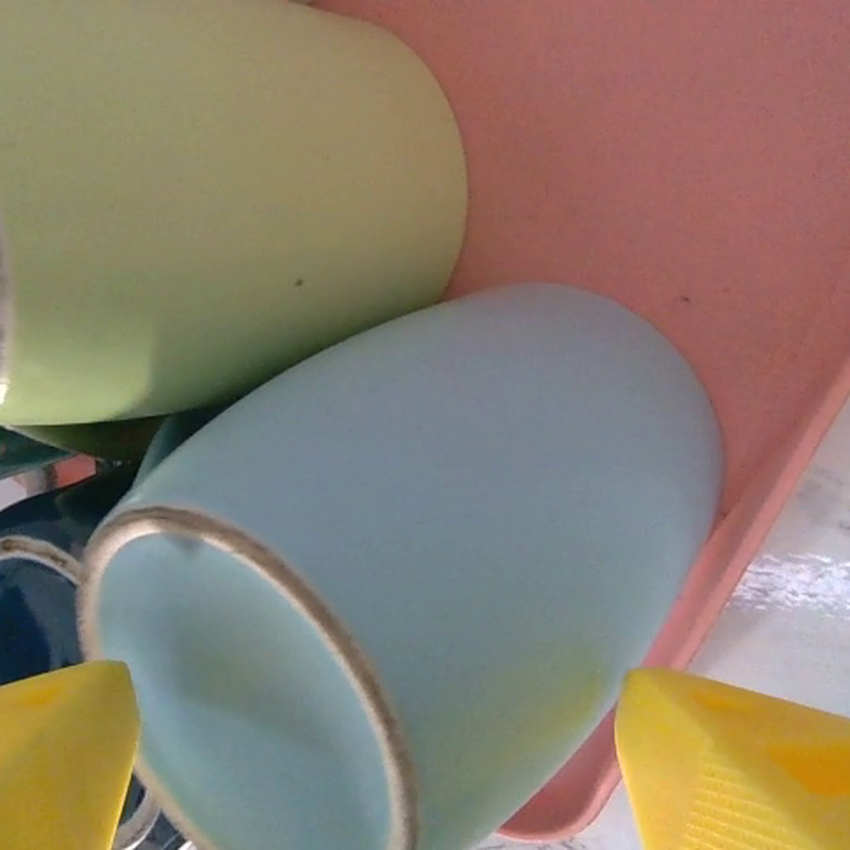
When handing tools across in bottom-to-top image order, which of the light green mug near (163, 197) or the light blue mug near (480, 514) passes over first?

the light blue mug

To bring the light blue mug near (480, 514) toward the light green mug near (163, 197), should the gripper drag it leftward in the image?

yes

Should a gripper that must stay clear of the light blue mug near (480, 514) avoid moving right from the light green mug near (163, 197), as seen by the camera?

yes

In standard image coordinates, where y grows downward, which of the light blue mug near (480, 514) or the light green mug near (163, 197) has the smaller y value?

the light green mug

